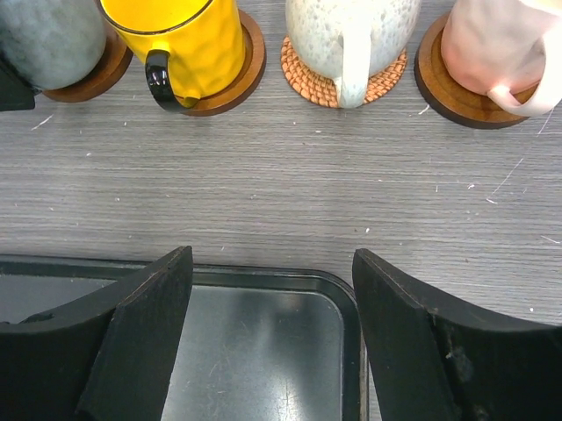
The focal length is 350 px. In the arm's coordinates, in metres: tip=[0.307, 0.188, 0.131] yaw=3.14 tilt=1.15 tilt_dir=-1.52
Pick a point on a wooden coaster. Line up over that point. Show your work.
Wooden coaster: at (472, 110)
Where the gripper would land: (290, 276)
Gap right in the image ≈ 0.143 m
Gap up in the image ≈ 0.125 m
Image right, in the arm's axes = (cos(yaw), sin(yaw)) = (cos(3.14), sin(3.14)) = (-1.000, 0.002)
Image up, in the arm's axes = (-sin(yaw), cos(yaw)) = (-0.002, -1.000)
Move = gap right * image right + gap up * image up = 0.143 * (-1.000, 0.002) + 0.125 * (-0.002, -1.000) = (-0.143, -0.125) m
Target = tip + move = (0.307, 0.188) + (-0.143, -0.125) = (0.164, 0.063) m
Length of the move = sqrt((-0.143)^2 + (-0.125)^2) = 0.190 m
Already lined up (within 0.02 m)? 0.190 >= 0.02, so no
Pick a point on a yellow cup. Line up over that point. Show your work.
Yellow cup: at (188, 41)
Where the gripper would land: (290, 276)
Gap right in the image ≈ -0.060 m
Gap up in the image ≈ 0.147 m
Image right, in the arm's axes = (cos(yaw), sin(yaw)) = (cos(3.14), sin(3.14)) = (-1.000, 0.002)
Image up, in the arm's axes = (-sin(yaw), cos(yaw)) = (-0.002, -1.000)
Move = gap right * image right + gap up * image up = -0.060 * (-1.000, 0.002) + 0.147 * (-0.002, -1.000) = (0.060, -0.147) m
Target = tip + move = (0.307, 0.188) + (0.060, -0.147) = (0.367, 0.041) m
Length of the move = sqrt(0.060^2 + (-0.147)^2) = 0.159 m
Already lined up (within 0.02 m)? 0.159 >= 0.02, so no
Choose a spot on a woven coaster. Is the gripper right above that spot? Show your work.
Woven coaster: at (314, 88)
Where the gripper would land: (290, 276)
Gap right in the image ≈ 0.022 m
Gap up in the image ≈ 0.157 m
Image right, in the arm's axes = (cos(yaw), sin(yaw)) = (cos(3.14), sin(3.14)) = (-1.000, 0.002)
Image up, in the arm's axes = (-sin(yaw), cos(yaw)) = (-0.002, -1.000)
Move = gap right * image right + gap up * image up = 0.022 * (-1.000, 0.002) + 0.157 * (-0.002, -1.000) = (-0.022, -0.157) m
Target = tip + move = (0.307, 0.188) + (-0.022, -0.157) = (0.285, 0.031) m
Length of the move = sqrt((-0.022)^2 + (-0.157)^2) = 0.159 m
Lined up (within 0.02 m)? 0.159 >= 0.02, so no
